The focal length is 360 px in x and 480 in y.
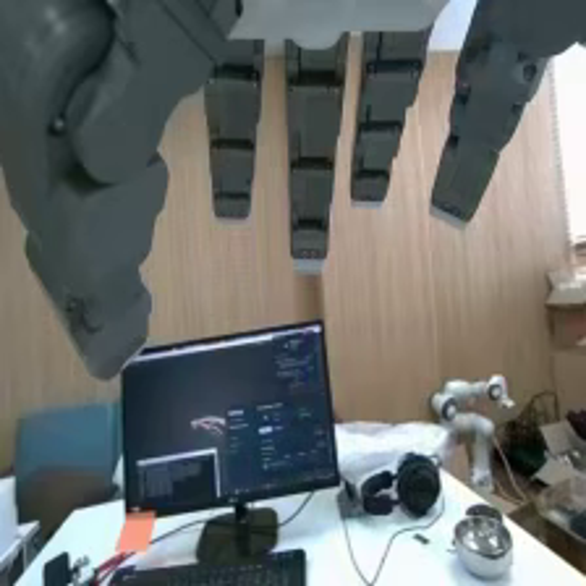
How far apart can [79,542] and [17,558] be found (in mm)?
249

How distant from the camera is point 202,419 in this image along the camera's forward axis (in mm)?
941

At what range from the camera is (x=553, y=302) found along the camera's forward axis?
2993 millimetres

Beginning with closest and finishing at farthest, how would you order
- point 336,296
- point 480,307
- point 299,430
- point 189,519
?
point 299,430 → point 189,519 → point 336,296 → point 480,307

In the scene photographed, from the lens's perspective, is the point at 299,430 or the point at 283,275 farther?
the point at 283,275

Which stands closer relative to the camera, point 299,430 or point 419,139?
point 299,430

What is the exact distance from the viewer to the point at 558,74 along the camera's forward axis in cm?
310.7

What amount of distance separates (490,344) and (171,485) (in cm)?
276.4

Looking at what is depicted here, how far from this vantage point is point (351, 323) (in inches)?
101.71

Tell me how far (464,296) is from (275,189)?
1641mm

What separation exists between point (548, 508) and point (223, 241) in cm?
233.3

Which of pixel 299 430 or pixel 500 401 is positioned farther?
pixel 500 401

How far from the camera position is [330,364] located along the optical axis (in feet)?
8.33

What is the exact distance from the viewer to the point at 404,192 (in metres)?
2.71

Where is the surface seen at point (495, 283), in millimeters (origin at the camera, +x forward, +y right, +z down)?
(2944, 1642, -48)

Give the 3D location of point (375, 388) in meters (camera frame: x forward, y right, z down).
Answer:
(2.607, 0.571, 0.531)

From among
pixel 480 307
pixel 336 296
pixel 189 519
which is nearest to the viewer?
pixel 189 519

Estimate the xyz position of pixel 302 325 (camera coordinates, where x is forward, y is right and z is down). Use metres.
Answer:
(0.987, 0.015, 0.071)

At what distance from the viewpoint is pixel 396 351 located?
2.65m

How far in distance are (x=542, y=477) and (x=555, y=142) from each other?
86.20 inches

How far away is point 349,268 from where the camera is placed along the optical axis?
259.6 centimetres

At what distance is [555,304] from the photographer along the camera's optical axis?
9.811ft

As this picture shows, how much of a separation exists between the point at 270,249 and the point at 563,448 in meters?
2.24
